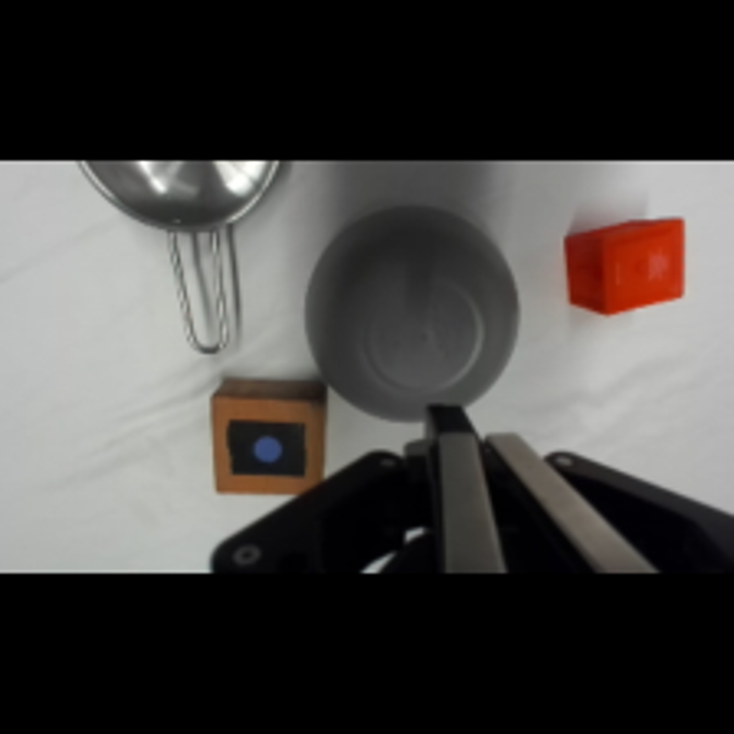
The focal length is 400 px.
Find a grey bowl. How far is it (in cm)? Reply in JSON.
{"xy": [411, 309], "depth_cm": 27.6}
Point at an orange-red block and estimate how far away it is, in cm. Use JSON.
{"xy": [630, 267], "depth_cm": 28.8}
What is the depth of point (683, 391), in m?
0.377
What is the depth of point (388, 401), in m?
0.299
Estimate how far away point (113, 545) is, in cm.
39.1
